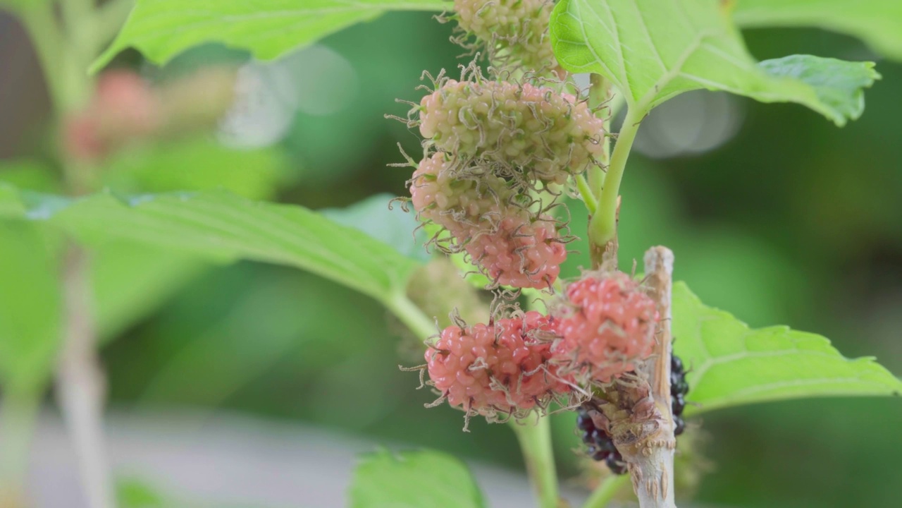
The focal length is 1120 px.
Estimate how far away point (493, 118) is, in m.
0.12
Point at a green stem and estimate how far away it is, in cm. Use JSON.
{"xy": [612, 183], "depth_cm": 13.0}
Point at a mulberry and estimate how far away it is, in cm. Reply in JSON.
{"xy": [513, 127], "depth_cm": 12.3}
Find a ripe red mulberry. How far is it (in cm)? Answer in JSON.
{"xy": [488, 224], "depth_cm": 12.6}
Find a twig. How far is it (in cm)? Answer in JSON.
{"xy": [659, 377], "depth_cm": 13.3}
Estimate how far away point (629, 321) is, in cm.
12.0
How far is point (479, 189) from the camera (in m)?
0.13
